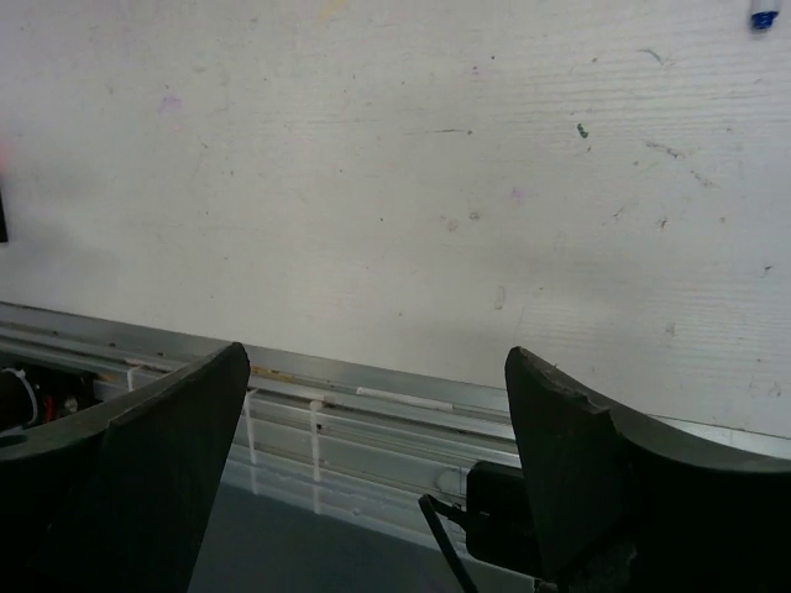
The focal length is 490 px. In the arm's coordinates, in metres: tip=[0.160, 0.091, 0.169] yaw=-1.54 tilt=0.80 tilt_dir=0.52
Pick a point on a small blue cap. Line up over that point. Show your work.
Small blue cap: pixel (761, 19)
Where the gripper would land: (503, 285)
Error right in the picture ≈ 0.110 m
Error up in the picture ≈ 0.128 m
Picture right, in the arm's axes = (cos(yaw), sin(yaw)) = (cos(-1.54), sin(-1.54)) = (0.031, -1.000)
Picture up, in the arm's axes = (-sin(yaw), cos(yaw)) = (1.000, 0.031)
Move = error right × picture right + error up × picture up = 0.110 × (0.031, -1.000) + 0.128 × (1.000, 0.031) = (0.131, -0.106) m
Goal = tip + move = (0.160, 0.091) + (0.131, -0.106) = (0.291, -0.015) m
Length of the move = √(0.131² + (-0.106)²) = 0.169 m
Already lined up (within 0.02 m)? 0.169 ≥ 0.02, so no
